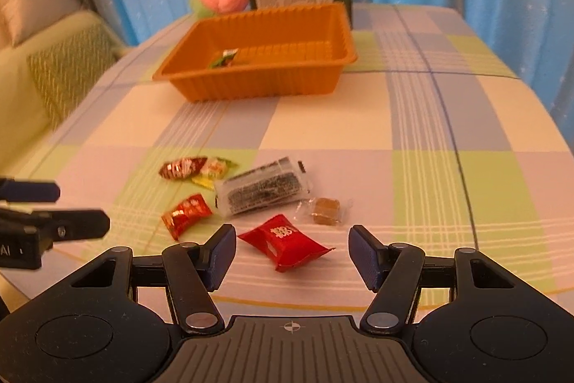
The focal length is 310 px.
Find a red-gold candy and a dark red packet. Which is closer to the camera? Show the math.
Red-gold candy: at (187, 214), depth ≈ 26.3 cm
Dark red packet: at (180, 168), depth ≈ 31.4 cm
Compare the depths: 26.3 < 31.4
Answer: red-gold candy
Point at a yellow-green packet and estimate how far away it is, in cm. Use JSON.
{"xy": [214, 170], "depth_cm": 30.9}
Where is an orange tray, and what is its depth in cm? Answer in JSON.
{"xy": [218, 86], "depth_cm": 40.2}
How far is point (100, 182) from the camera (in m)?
0.334
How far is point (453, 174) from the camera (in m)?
0.279
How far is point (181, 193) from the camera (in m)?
0.307
